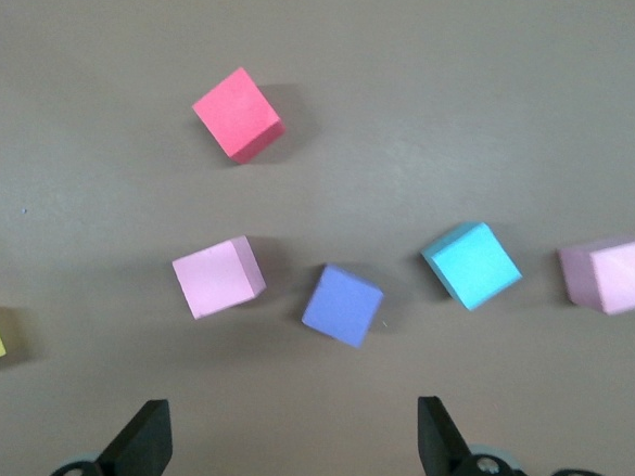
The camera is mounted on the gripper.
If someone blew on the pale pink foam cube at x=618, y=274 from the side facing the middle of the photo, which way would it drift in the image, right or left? right
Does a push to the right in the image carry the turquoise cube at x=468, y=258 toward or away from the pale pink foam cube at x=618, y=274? toward
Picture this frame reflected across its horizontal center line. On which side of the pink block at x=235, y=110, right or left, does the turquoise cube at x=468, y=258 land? right
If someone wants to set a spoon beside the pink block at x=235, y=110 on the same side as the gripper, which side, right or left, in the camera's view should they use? right
